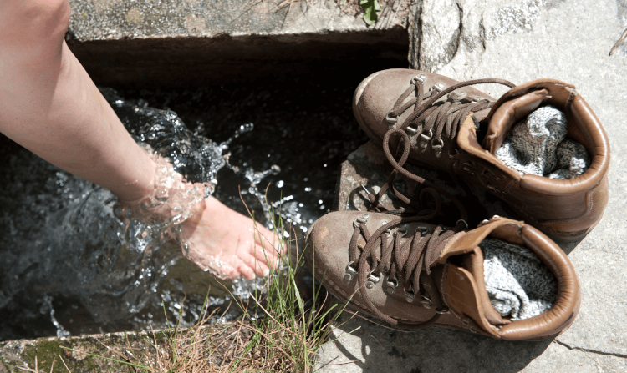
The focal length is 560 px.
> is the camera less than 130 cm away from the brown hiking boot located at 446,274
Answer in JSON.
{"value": true}
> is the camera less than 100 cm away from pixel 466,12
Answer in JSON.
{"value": true}
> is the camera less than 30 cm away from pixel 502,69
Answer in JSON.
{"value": false}
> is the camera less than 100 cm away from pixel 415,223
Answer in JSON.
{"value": true}
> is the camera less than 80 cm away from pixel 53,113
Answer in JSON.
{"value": true}
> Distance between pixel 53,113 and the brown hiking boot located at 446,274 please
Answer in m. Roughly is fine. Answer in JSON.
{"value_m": 0.40}
